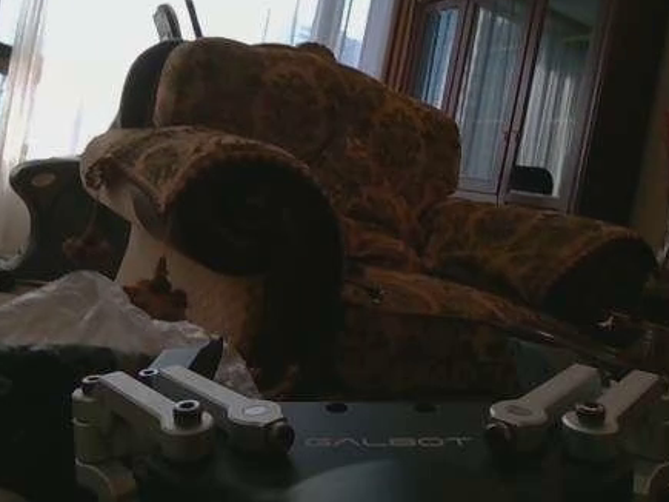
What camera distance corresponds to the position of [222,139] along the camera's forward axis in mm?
938

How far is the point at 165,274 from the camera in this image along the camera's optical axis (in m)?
0.907

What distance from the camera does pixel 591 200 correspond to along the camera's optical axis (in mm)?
2718

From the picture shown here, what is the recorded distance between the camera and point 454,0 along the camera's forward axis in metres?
3.531

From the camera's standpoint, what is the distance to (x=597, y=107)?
103.76 inches

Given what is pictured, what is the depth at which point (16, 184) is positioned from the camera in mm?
2360

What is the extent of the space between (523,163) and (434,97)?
887mm

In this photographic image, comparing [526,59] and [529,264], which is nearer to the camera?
[529,264]

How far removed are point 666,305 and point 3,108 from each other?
2970 mm

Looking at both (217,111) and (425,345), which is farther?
(217,111)

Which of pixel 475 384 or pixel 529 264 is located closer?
pixel 475 384

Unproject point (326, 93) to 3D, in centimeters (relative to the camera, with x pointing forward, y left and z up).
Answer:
(168.0, 2.2, 44.8)

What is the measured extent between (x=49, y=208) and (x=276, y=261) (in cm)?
174.3

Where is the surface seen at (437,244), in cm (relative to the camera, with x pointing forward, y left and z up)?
(174.5, -29.7, 2.3)

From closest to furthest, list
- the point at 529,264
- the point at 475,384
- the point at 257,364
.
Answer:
1. the point at 257,364
2. the point at 475,384
3. the point at 529,264

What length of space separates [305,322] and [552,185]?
2149 mm

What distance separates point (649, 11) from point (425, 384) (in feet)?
7.969

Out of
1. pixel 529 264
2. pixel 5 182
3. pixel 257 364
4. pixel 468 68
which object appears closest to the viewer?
pixel 257 364

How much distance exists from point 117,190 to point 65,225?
1.359 m

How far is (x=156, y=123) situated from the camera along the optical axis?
149.0 cm

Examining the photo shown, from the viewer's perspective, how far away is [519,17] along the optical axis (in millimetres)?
3093

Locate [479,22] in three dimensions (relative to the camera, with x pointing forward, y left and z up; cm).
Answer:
(337.4, -83.1, 131.6)

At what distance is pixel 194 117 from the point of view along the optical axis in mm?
1456
